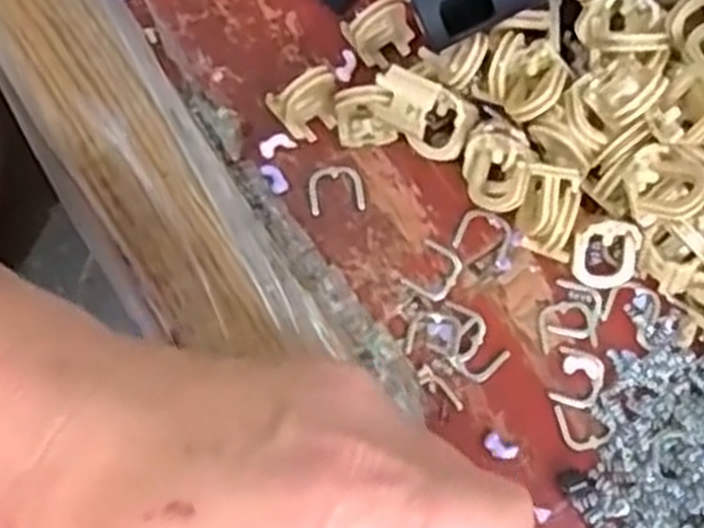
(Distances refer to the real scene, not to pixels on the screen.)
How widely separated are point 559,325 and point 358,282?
0.232 ft

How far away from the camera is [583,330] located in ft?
0.99

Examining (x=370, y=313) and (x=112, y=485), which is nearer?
(x=112, y=485)

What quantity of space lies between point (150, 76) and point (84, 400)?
0.17 metres

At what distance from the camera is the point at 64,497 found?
0.17m

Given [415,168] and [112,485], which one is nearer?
[112,485]

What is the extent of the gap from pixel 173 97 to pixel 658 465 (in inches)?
8.10

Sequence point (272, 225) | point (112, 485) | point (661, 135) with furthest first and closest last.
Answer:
point (272, 225), point (661, 135), point (112, 485)

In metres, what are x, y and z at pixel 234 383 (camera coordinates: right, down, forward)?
(-0.024, 0.025, 0.186)

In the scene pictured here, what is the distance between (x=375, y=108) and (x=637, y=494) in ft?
0.51

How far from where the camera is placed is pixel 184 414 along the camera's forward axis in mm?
179

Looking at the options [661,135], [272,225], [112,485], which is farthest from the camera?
[272,225]

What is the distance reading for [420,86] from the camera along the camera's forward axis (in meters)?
0.30

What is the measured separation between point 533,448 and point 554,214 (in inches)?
3.10

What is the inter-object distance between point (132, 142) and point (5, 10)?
0.224ft

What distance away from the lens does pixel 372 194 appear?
0.32 meters

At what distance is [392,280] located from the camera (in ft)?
1.02

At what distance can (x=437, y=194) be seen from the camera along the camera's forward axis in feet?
1.04

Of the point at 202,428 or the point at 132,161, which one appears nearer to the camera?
the point at 202,428

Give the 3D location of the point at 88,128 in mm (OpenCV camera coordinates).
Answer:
(-88, -46, 311)

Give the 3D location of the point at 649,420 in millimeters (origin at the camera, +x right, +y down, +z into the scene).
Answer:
(99, 52, 290)

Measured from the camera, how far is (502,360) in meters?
0.30

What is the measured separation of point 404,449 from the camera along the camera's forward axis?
177 mm
